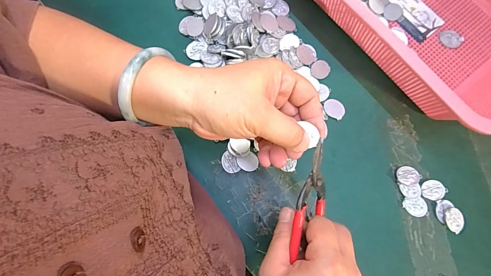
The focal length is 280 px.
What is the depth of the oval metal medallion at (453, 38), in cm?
33.2
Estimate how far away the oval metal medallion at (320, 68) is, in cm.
32.7
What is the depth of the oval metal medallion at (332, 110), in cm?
31.8
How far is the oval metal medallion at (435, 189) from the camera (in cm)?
29.8
